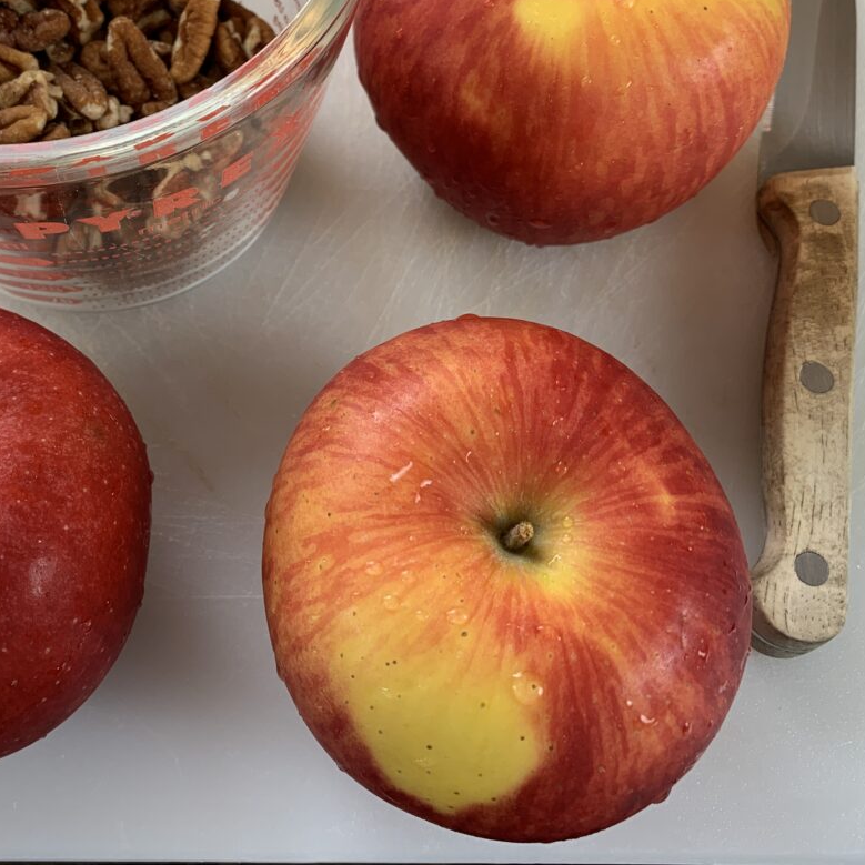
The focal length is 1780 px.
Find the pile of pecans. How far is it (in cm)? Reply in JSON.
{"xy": [40, 18], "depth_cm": 37.7}
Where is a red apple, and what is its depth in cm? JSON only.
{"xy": [504, 581], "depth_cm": 30.3}
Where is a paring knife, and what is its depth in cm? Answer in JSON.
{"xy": [807, 309], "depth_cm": 37.6}
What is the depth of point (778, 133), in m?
0.40
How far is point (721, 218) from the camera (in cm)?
40.6
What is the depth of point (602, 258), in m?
0.40
